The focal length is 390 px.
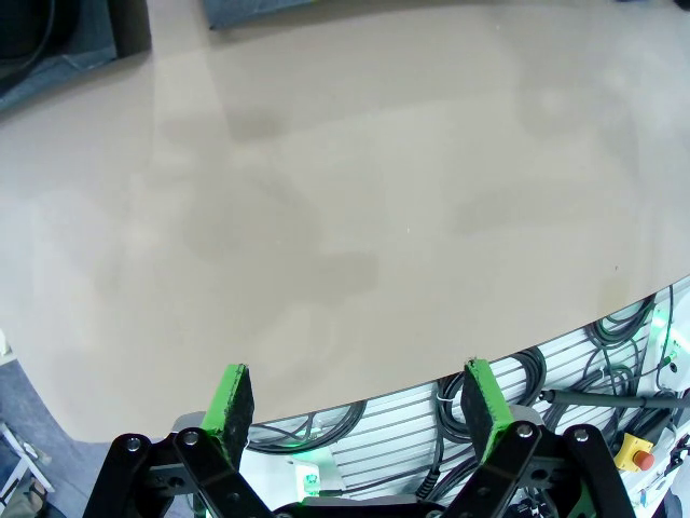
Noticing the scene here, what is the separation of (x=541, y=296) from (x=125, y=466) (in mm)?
332

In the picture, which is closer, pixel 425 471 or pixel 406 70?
pixel 406 70

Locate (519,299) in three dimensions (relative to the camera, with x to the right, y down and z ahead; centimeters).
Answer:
(15.1, 3.2, 31.4)

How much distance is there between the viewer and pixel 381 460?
54.9cm

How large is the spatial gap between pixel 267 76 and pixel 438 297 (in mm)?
207

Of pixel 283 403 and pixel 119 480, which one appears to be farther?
pixel 283 403

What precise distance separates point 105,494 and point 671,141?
1.567 ft

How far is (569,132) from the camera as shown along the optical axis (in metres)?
0.27

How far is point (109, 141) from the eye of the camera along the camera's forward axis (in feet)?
0.77

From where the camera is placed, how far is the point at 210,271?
274 millimetres

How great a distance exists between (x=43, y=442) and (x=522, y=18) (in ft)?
7.44

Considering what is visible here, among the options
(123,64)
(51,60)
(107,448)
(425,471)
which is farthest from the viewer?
(107,448)

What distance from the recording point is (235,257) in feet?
0.90

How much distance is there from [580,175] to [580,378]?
43.1 cm

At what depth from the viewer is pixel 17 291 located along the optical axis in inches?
10.16

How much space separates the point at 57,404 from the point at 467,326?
1.326ft

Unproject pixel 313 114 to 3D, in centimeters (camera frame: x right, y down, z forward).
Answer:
(-2.1, -9.8, 24.7)

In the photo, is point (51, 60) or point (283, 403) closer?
point (51, 60)

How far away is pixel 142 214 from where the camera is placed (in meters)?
0.25

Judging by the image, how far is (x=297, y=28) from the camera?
0.23 metres

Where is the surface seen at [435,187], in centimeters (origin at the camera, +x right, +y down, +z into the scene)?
(6.5, -5.4, 27.3)

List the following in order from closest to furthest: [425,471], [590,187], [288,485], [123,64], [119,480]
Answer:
[119,480], [123,64], [590,187], [288,485], [425,471]

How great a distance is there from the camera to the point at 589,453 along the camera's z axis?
0.257 ft
